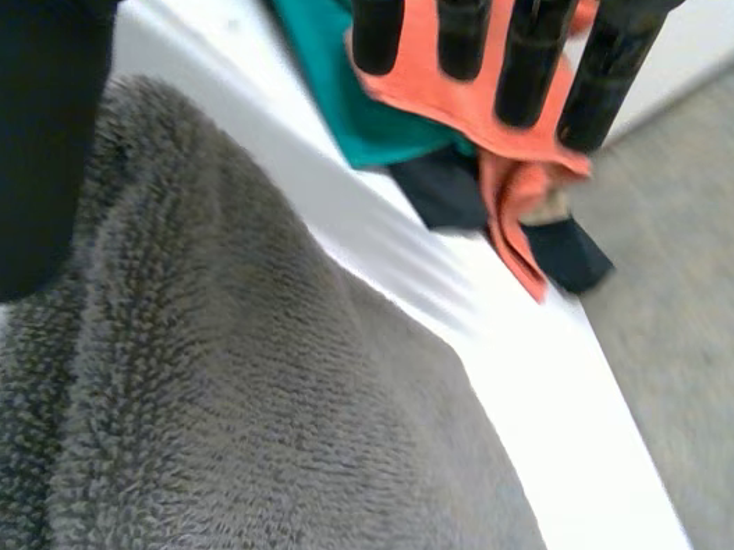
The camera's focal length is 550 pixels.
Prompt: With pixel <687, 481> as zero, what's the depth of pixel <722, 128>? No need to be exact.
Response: 14 cm

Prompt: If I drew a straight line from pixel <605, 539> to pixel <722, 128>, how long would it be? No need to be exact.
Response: 58 cm

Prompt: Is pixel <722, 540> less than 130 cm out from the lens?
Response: yes

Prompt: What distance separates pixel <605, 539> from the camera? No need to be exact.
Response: 39 cm

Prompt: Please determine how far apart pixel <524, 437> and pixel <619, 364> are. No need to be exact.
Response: 36 cm

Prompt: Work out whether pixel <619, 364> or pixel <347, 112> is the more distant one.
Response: pixel <619, 364>

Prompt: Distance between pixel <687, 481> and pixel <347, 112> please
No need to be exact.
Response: 52 cm

